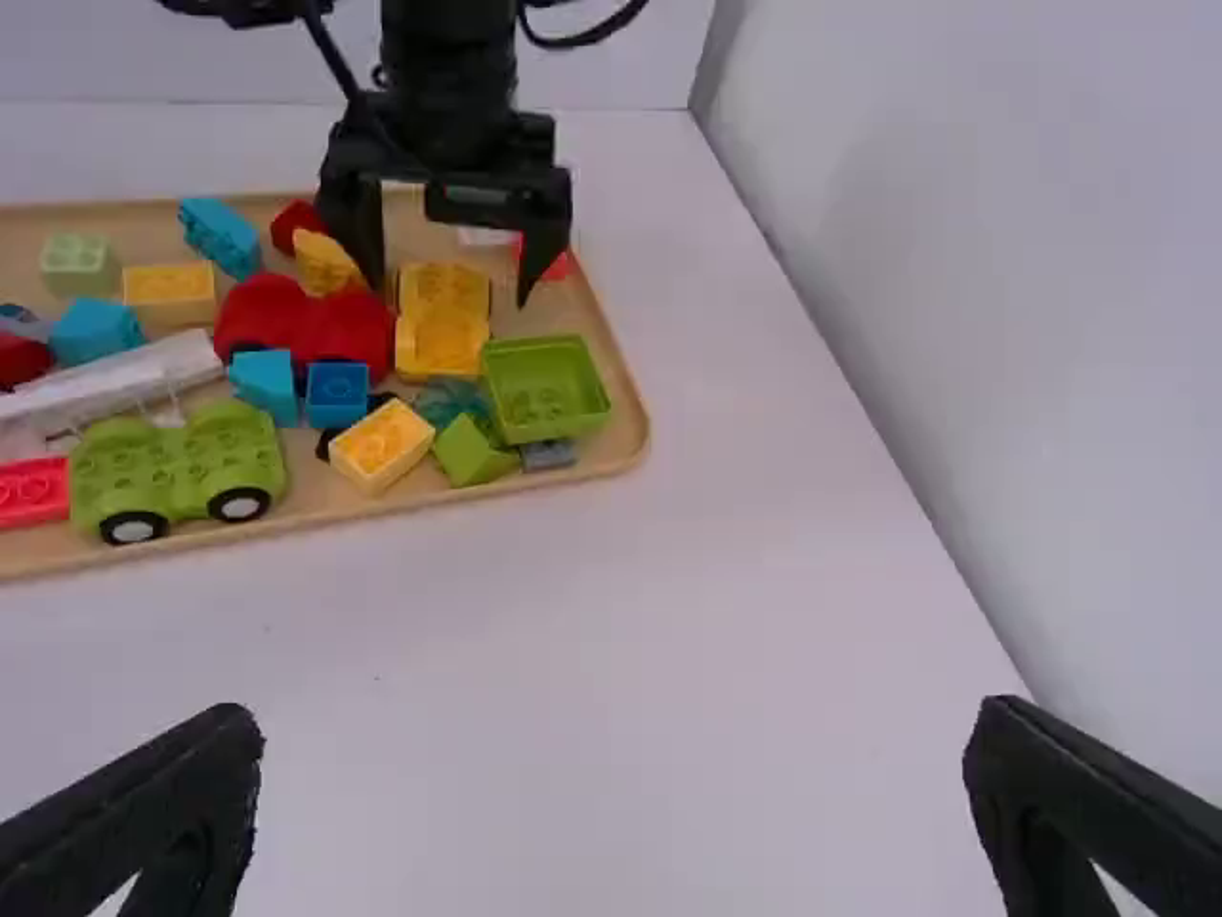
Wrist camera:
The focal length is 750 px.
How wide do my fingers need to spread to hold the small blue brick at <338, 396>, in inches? 1.4
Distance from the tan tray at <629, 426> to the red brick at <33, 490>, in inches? 12.5
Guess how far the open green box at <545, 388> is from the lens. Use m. 0.443
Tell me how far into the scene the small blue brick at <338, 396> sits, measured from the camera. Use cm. 41.7
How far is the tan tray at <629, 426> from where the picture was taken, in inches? 18.7
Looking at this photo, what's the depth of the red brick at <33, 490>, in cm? 36.3
